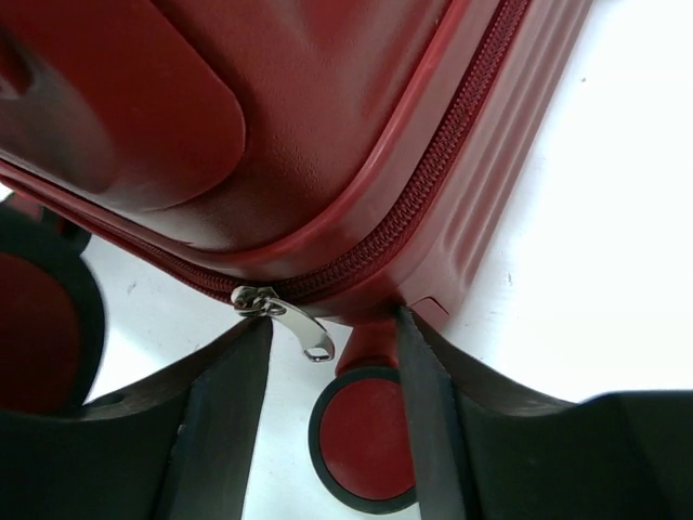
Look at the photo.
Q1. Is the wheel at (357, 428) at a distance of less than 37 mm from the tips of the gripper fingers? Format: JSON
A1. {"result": false}

